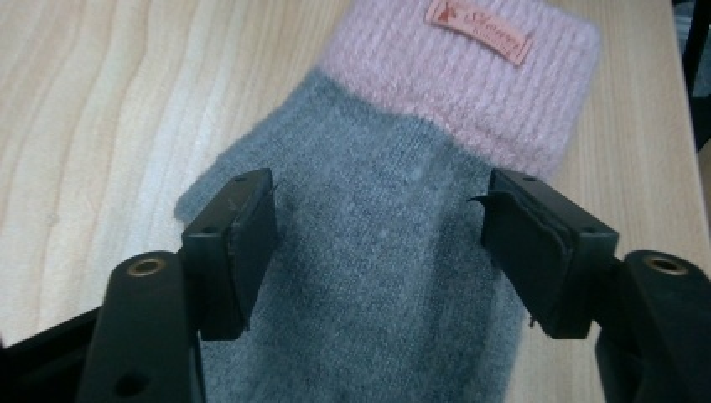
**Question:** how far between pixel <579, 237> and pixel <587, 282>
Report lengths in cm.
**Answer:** Looks like 1.0 centimeters.

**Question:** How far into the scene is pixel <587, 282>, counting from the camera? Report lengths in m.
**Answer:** About 0.071 meters from the camera.

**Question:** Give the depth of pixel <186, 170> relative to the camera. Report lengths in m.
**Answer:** Looks like 0.129 meters.

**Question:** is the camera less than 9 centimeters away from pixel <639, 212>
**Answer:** no

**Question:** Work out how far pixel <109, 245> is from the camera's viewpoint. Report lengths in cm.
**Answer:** The depth is 12.0 centimeters.

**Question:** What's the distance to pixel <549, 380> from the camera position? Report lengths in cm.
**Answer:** The camera is 11.7 centimeters from pixel <549, 380>.

